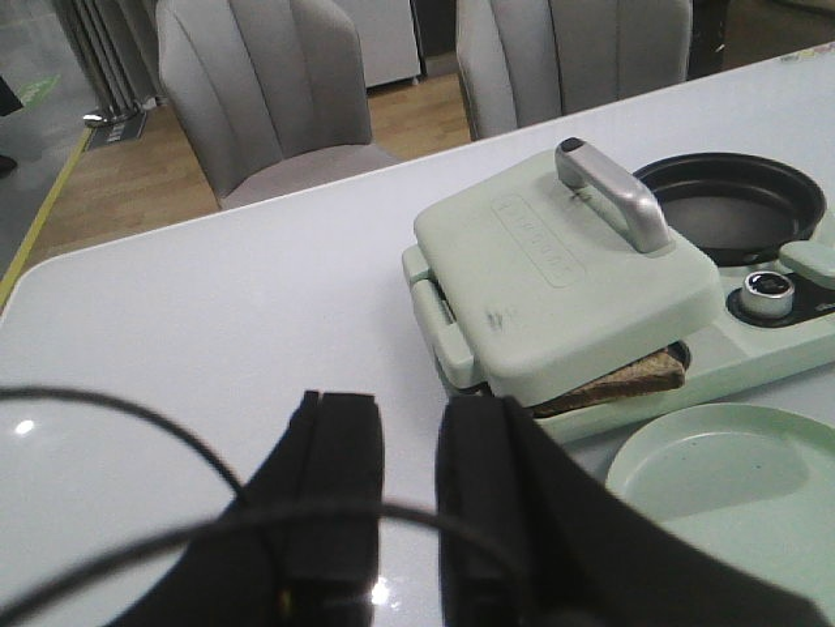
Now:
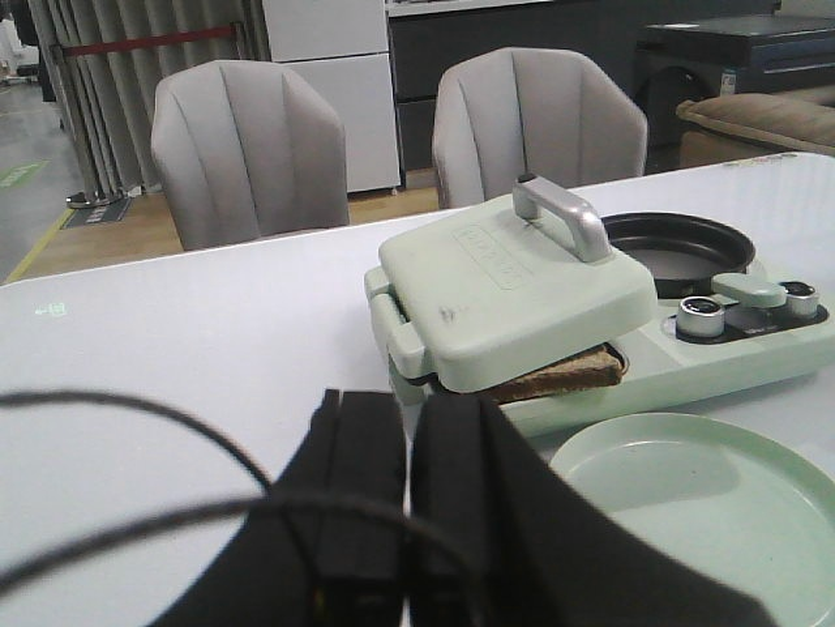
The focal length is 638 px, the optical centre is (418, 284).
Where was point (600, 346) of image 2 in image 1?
[662, 350]
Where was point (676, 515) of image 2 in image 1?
[743, 520]
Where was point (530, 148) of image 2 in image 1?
[562, 43]
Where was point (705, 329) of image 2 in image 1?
[771, 310]
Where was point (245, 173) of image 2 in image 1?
[260, 92]
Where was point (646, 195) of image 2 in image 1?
[696, 109]
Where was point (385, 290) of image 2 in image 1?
[425, 276]
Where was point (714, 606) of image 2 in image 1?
on the gripper
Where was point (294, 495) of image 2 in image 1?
on the gripper
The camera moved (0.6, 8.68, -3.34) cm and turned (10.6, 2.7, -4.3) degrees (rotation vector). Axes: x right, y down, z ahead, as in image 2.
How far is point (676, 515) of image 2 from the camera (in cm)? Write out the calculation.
In image 1: (743, 520)
Lens distortion: small
Without the rotation = (743, 520) rotated by (-10.6, -2.7, 4.3) degrees = (710, 684)
Disparity in y = 684 - 515 = 169 px
Pixels from centre = 684 - 284 = 400 px
Depth = (focal length * move down - pixels from centre * move ahead) / disparity = (638 * 8.68 - 400 * (-3.34)) / 169 = (5537.84 - (-1336)) / 169 = 6873.84 / 169 = 40.7 cm
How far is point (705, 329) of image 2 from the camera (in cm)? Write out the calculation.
In image 1: (771, 310)
Lens distortion: small
Without the rotation = (771, 310) rotated by (-10.6, -2.7, 4.3) degrees = (735, 454)
Disparity in y = 454 - 329 = 125 px
Pixels from centre = 454 - 284 = 170 px
Depth = (focal length * move down - pixels from centre * move ahead) / disparity = (638 * 8.68 - 170 * (-3.34)) / 125 = (5537.84 - (-567.8)) / 125 = 6105.64 / 125 = 48.8 cm
